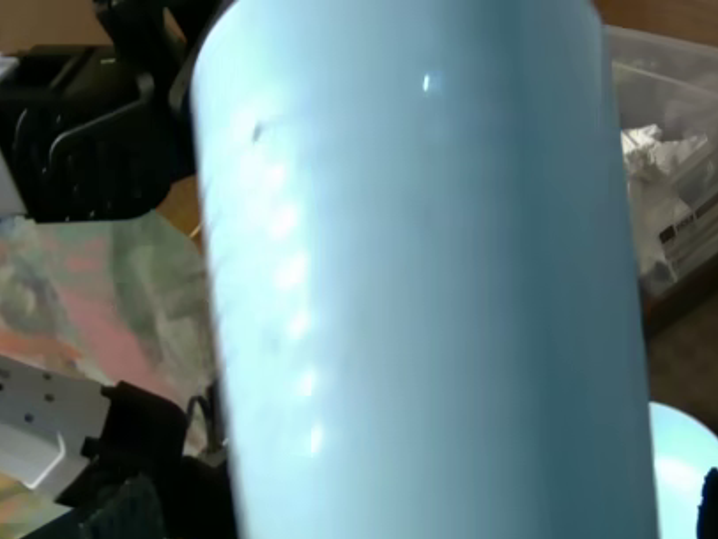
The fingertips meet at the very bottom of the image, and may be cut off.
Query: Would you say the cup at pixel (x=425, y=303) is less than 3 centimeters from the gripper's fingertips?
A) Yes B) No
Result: B
